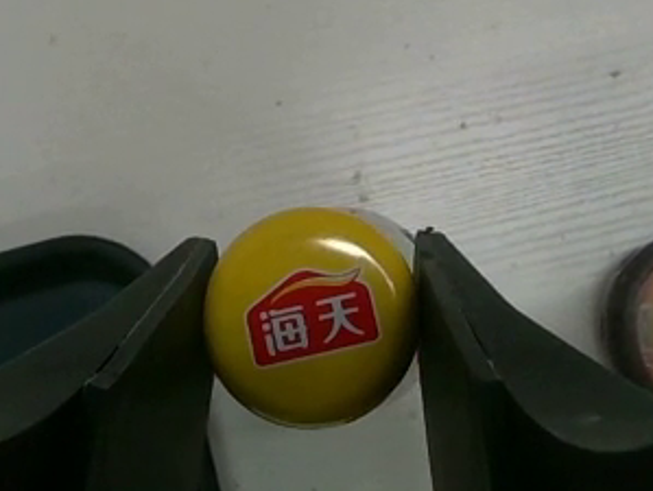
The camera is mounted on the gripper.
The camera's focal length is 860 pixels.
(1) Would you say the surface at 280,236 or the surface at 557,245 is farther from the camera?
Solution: surface at 557,245
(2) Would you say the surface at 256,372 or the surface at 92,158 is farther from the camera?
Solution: surface at 92,158
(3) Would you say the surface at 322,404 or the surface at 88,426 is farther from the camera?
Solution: surface at 322,404
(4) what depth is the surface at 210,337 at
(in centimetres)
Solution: 13.0
